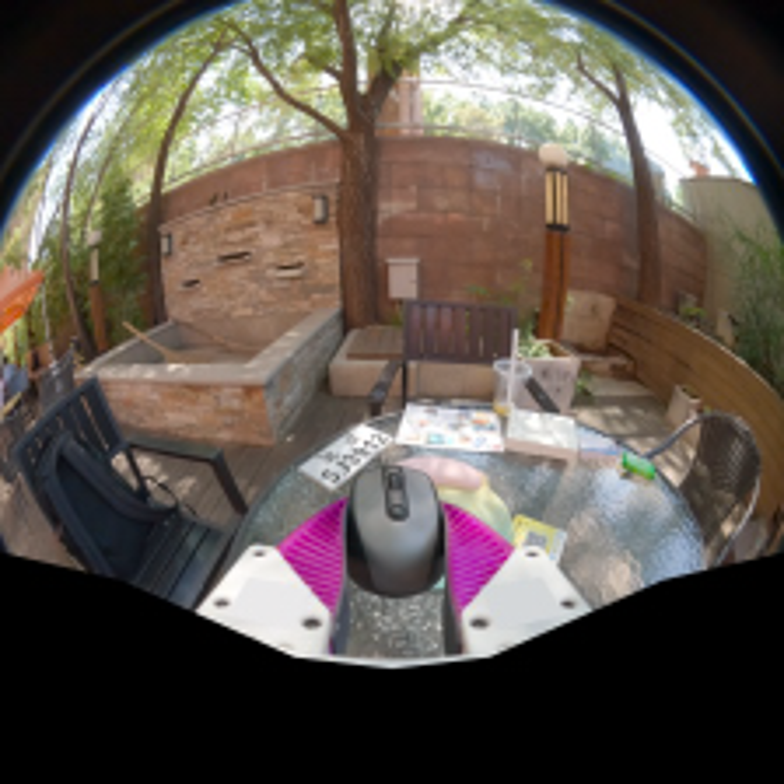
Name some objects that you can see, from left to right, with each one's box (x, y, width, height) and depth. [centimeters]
white license plate: [301, 424, 91, 66]; 53.4 cm
brown slatted chair: [368, 301, 150, 115]; 128.4 cm
white box: [388, 259, 32, 42]; 307.9 cm
colorful paper sheet: [396, 402, 108, 50]; 63.6 cm
clear plastic cup: [494, 360, 38, 56]; 64.5 cm
white box: [504, 406, 74, 60]; 55.9 cm
yellow card: [511, 514, 56, 50]; 38.2 cm
white planter: [514, 340, 67, 73]; 169.0 cm
green toy: [620, 452, 34, 28]; 45.7 cm

